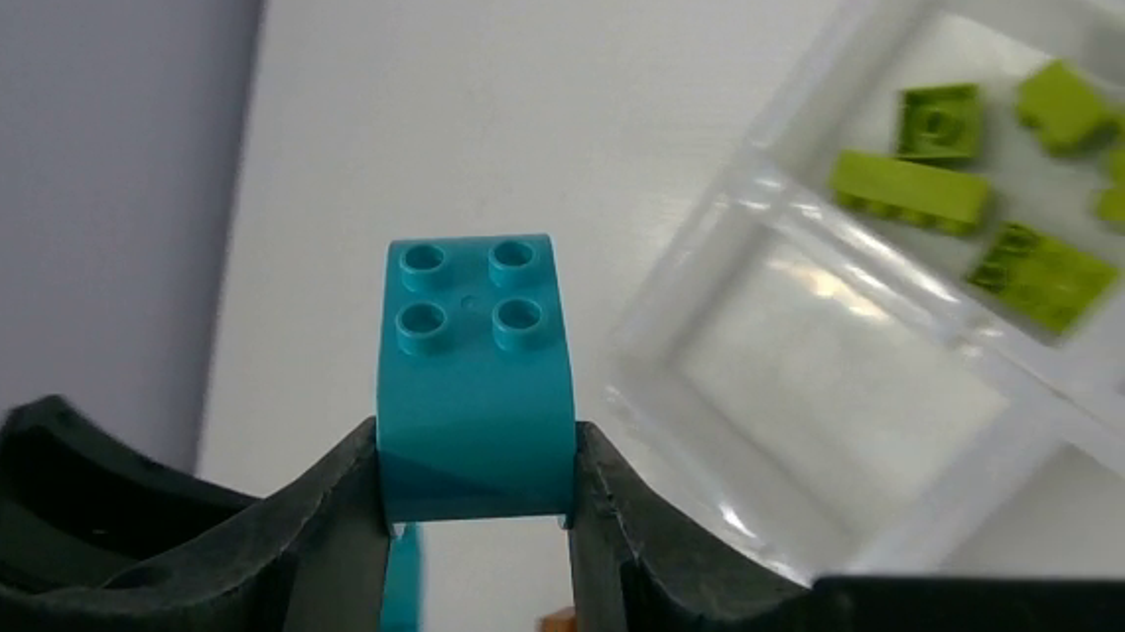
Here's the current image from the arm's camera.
To get to the lime bricks, must the single glossy teal brick at pixel <471, 347> move right or left in the picture?
Right.
Is the lime bricks positioned nearer to the camera than the single glossy teal brick at pixel <471, 347>, or farther away from it? Answer with closer or farther.
Farther.
Is the width of one of the lime bricks greater than 50 mm?
No.
Which way does the lime bricks have to go in the picture to reach the single glossy teal brick at pixel <471, 347>? Up or down?
Down.
